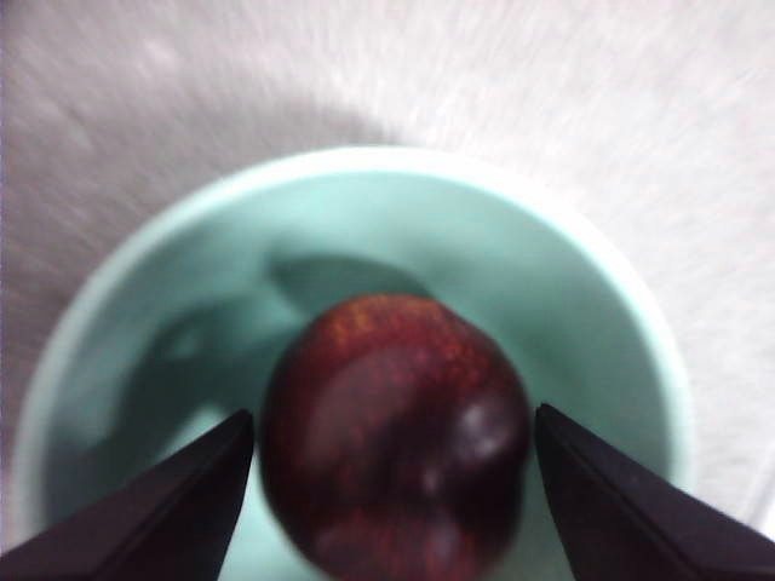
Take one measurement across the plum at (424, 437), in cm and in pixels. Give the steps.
Physical size ≈ 5.3 cm
Opposite edges: (260, 437), (529, 437)
Apparent size = 529 − 260 = 269 px
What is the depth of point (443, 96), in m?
0.152
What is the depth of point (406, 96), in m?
0.150
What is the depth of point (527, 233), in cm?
10.6
